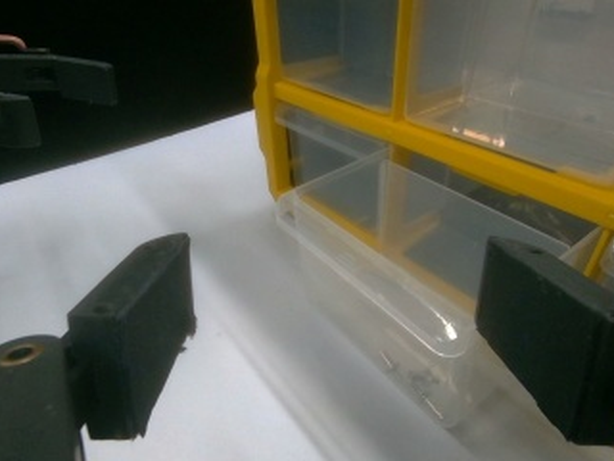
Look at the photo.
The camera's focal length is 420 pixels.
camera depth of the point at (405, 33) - 22 centimetres
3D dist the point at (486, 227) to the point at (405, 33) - 11 centimetres
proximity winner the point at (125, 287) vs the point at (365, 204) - the point at (125, 287)
